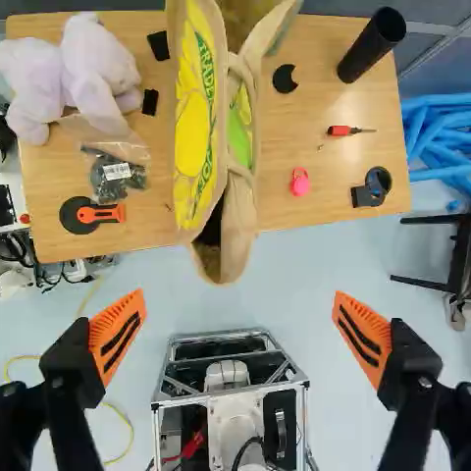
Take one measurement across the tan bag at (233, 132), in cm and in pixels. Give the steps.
Physical size ≈ 31.4 cm
Opposite edges: (233, 53), (233, 280)
Apparent size = 280 - 53 = 227 px
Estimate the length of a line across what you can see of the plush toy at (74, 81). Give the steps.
Physical size ≈ 25.6 cm
Opposite edges: (12, 100), (134, 64)
Apparent size = √((134 - 12)² + (100 - 64)²) = 127 px
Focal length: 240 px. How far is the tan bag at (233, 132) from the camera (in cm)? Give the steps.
Depth = focal length × physical size / apparent size = 240 × 31.4 / 227 = 33.2 cm
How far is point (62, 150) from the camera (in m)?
0.547
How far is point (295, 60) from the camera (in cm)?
65.0
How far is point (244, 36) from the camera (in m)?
0.469
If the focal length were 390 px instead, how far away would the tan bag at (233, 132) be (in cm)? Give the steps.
Depth = focal length × physical size / apparent size = 390 × 31.4 / 227 = 53.9 cm
